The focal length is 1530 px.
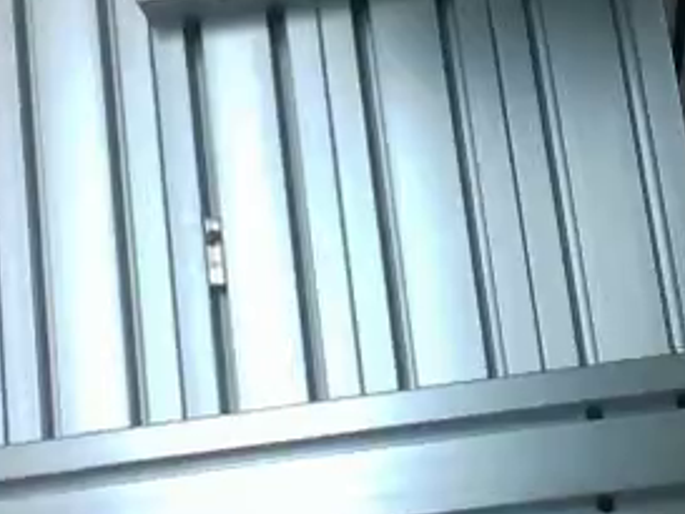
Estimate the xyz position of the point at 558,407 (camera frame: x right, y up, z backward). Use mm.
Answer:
(71, -49, -501)

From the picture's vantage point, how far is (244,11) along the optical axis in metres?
0.541

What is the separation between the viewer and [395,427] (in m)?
0.502

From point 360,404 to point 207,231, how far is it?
3.20 inches

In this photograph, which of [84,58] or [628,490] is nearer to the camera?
[628,490]

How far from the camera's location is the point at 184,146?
1.756ft

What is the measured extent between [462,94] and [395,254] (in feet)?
0.201

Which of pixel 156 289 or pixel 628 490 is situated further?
pixel 156 289

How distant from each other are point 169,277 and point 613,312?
15.1 cm

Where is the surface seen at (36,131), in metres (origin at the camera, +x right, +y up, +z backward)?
(-0.108, 0.044, -0.546)

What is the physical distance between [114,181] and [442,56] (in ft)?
0.402

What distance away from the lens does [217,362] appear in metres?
0.519

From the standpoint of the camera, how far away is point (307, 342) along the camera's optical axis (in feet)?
1.701

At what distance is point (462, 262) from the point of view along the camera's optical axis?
0.515 m

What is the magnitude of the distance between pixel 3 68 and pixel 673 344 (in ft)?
0.829

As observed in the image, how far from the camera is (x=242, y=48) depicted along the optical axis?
54.1cm

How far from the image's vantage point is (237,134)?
534 mm

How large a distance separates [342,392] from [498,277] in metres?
0.065

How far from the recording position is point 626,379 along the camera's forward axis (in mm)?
498

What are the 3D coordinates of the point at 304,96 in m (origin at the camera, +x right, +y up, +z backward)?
(-0.013, 0.056, -0.535)
